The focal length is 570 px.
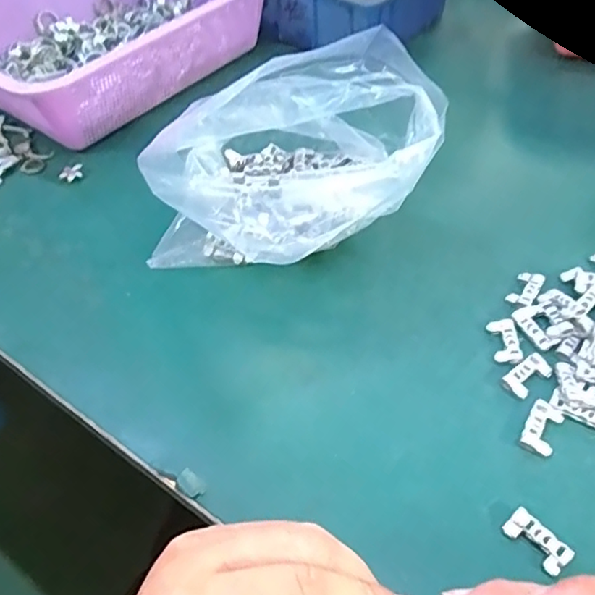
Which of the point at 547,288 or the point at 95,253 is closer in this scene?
the point at 547,288

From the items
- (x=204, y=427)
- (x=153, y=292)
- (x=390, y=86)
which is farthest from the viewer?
(x=153, y=292)

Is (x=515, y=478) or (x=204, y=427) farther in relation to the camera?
(x=204, y=427)

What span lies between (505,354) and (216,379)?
17.8 cm

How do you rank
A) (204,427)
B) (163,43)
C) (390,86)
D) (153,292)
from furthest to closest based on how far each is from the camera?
(163,43), (153,292), (390,86), (204,427)

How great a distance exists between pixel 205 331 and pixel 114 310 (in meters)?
0.07

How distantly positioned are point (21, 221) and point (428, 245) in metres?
0.32

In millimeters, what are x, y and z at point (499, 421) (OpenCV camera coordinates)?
(114, 70, 320)

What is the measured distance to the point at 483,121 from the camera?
20.47 inches

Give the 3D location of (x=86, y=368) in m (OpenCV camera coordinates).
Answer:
(-0.133, 0.044, 0.356)

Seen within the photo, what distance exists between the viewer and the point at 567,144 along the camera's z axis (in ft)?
1.61

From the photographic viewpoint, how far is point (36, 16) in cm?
58.5

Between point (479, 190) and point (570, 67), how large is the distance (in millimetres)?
223

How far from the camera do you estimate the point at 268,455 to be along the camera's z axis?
1.035 feet

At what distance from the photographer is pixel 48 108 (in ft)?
1.50

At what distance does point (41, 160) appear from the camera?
502mm

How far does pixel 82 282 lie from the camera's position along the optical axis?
1.327 ft

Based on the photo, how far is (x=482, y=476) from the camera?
30.0 centimetres

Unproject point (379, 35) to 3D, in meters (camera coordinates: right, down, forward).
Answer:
(0.049, -0.156, 0.337)

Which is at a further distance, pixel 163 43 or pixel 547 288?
pixel 163 43

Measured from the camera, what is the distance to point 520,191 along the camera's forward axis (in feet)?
1.47

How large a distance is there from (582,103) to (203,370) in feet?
1.42

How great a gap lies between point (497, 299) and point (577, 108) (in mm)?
262
